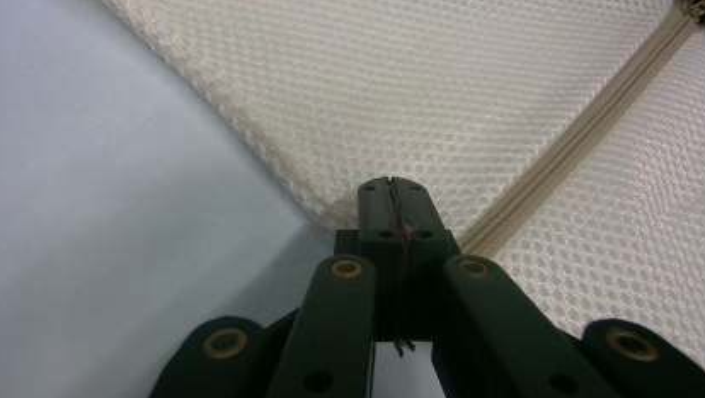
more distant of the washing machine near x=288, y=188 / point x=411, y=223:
Washing machine not visible.
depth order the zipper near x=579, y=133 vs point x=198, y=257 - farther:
The zipper near x=579, y=133.
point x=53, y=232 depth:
10 cm.
